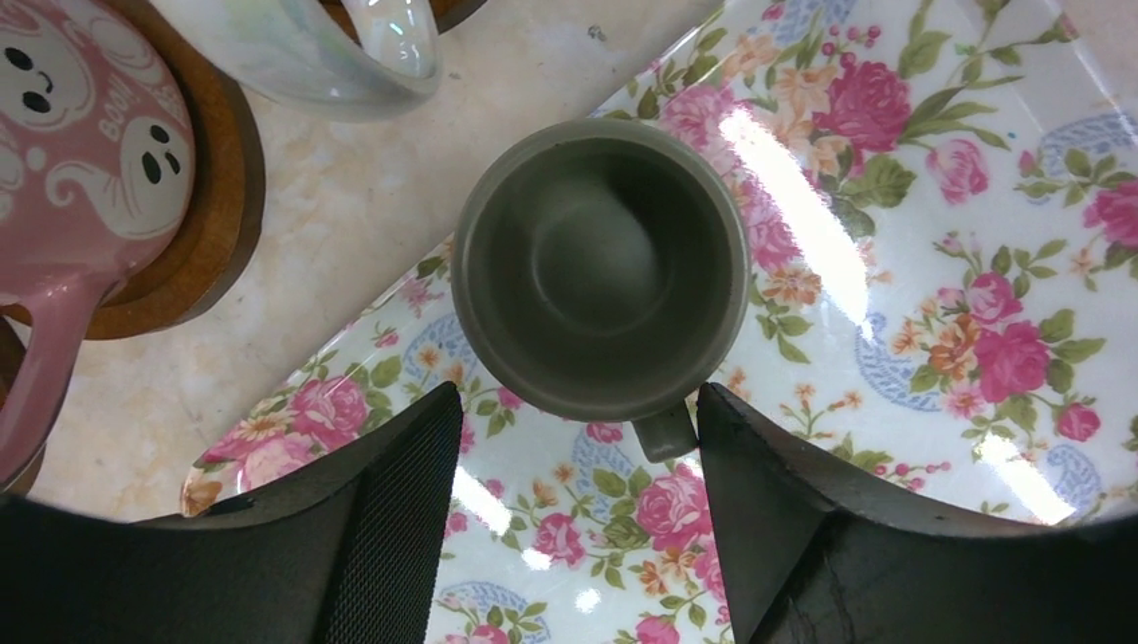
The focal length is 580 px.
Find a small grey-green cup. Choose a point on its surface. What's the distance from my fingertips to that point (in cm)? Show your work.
Where the fingertips would meet: pixel (578, 397), depth ≈ 14.9 cm
Small grey-green cup: pixel (599, 267), depth ≈ 14.2 cm
Ahead = object depth - fingertip depth = 14.2 - 14.9 = -0.7 cm
Right of the fingertips ≈ 0.5 cm
Down from the fingertips ≈ -3.3 cm
Straight-line distance = √(ahead² + right² + down²) = √((-0.7)² + 0.5² + (-3.3)²) = 3.4 cm
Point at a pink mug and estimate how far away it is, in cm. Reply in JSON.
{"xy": [97, 137], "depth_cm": 13.2}
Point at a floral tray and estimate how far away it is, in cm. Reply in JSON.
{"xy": [934, 184], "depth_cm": 17.2}
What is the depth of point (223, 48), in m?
0.08
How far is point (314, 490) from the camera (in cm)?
7.9
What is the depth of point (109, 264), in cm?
15.1
